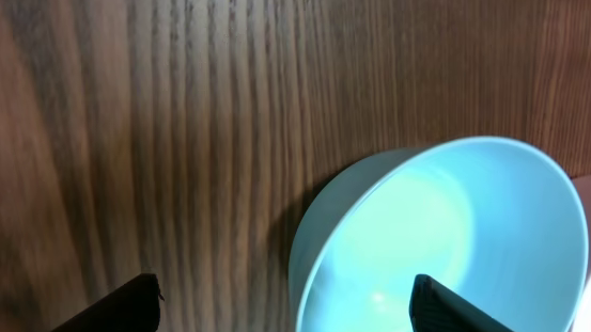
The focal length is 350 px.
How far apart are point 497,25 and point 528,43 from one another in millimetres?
21

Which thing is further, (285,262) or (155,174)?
(285,262)

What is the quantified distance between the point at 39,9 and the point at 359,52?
11.3 centimetres

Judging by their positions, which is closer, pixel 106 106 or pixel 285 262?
pixel 106 106

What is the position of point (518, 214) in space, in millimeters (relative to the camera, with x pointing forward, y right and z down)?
(149, 95, 21)

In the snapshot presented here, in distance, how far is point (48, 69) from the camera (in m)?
0.110

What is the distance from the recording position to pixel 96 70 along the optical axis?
4.52 inches

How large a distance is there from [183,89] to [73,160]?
0.045m

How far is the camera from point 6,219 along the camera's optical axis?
0.115 meters

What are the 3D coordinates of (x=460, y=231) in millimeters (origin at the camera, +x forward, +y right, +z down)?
(172, 81, 32)

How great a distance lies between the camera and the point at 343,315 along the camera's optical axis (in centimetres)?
16.1

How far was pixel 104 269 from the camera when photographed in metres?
0.128

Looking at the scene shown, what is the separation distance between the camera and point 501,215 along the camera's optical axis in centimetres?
15.5

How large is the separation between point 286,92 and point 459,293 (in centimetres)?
13.1

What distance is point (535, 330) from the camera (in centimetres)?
14.6

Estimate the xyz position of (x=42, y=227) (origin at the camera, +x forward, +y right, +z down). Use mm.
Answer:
(118, -89, 22)

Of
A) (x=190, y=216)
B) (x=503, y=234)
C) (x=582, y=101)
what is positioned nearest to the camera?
(x=190, y=216)

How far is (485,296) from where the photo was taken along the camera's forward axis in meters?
0.164

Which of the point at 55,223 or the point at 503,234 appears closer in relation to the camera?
the point at 55,223

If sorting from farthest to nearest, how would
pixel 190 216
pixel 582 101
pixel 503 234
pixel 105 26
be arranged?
1. pixel 582 101
2. pixel 503 234
3. pixel 190 216
4. pixel 105 26

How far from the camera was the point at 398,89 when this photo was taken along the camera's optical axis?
15.1cm

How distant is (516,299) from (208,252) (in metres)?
0.136
